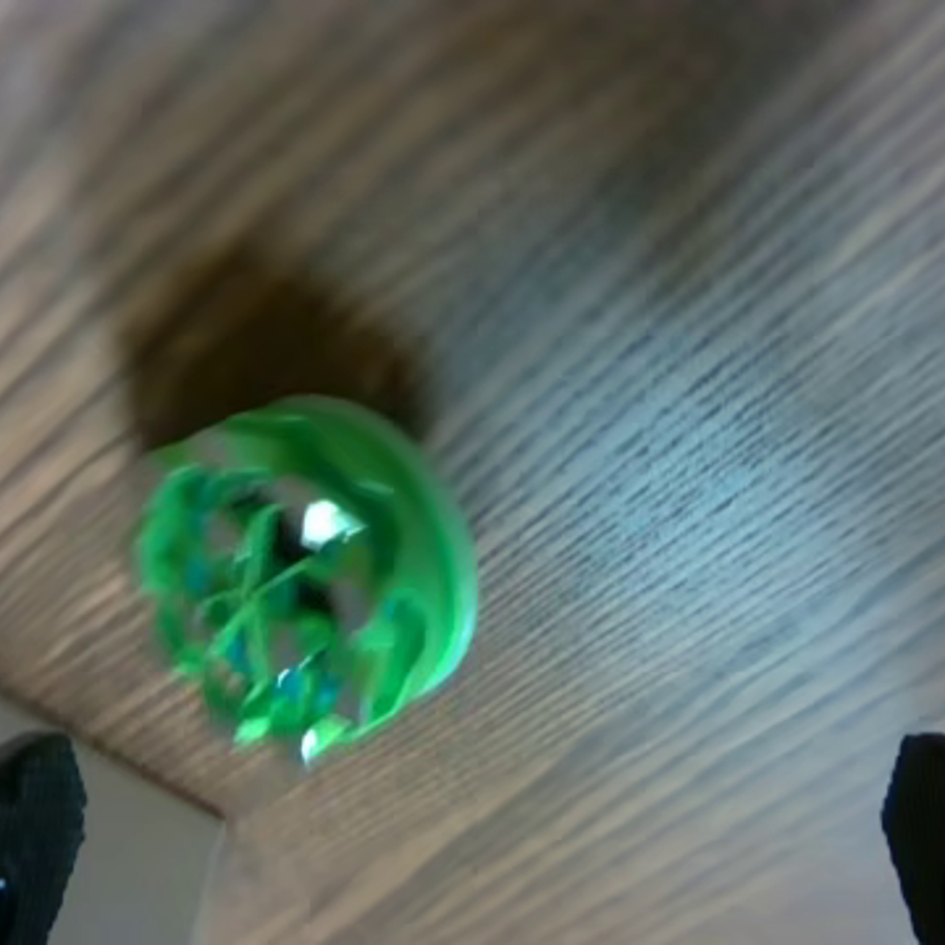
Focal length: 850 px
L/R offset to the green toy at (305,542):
2.2 cm to the left
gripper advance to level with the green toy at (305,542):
2.7 cm
